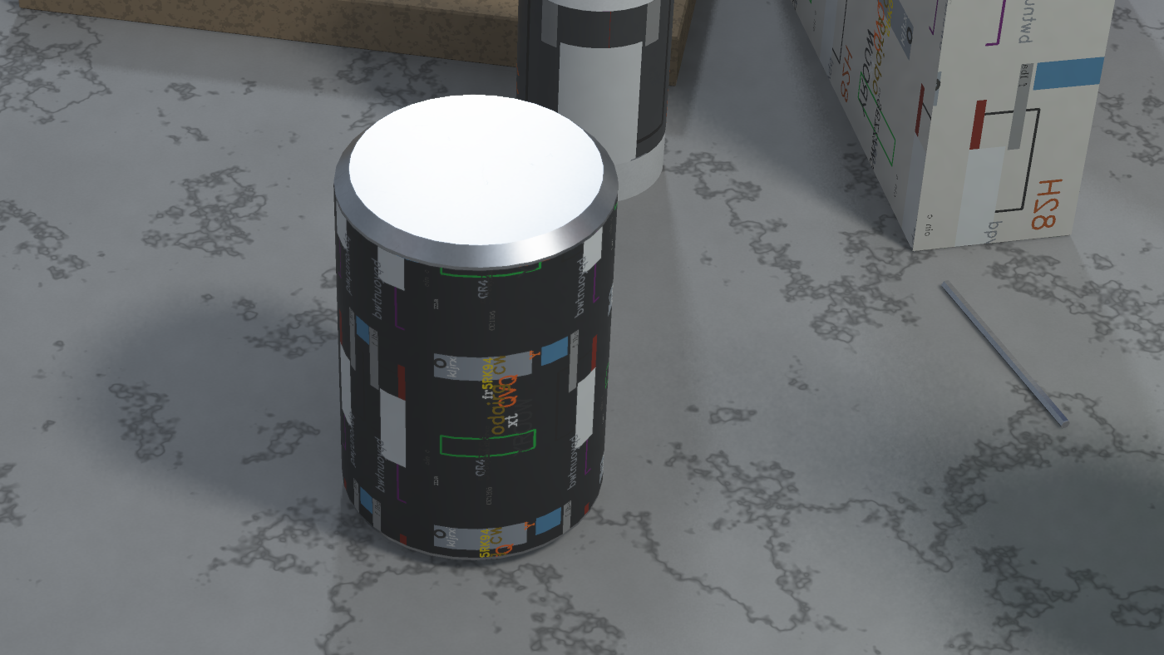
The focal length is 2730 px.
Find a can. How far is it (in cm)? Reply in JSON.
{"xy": [474, 323], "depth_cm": 69.4}
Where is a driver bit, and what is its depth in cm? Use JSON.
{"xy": [1006, 354], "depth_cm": 82.5}
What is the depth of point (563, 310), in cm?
70.2
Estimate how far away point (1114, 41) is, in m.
0.966
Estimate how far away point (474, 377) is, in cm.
70.5
